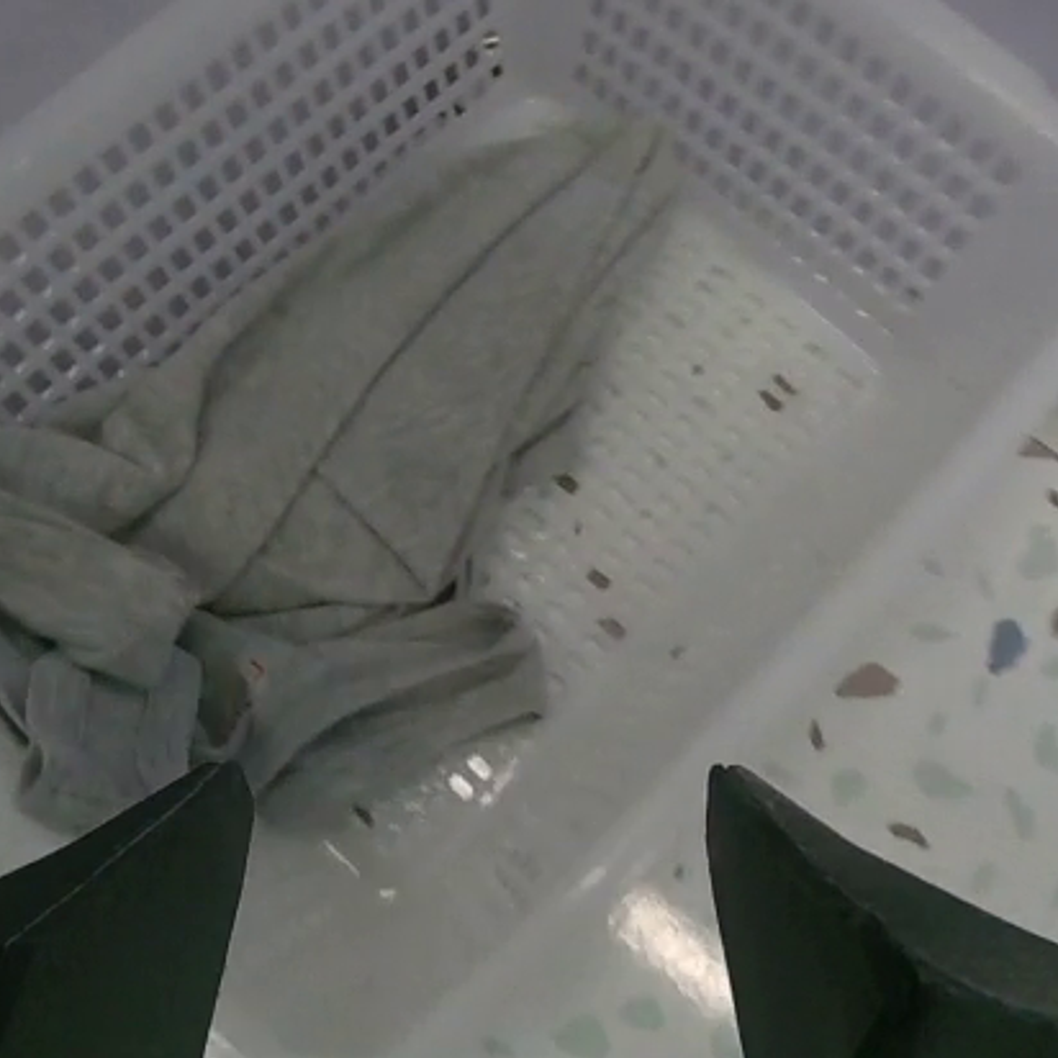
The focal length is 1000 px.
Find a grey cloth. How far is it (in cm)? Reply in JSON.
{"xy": [209, 563], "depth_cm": 32.1}
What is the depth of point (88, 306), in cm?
32.2
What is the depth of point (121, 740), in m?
0.281
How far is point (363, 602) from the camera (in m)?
0.321
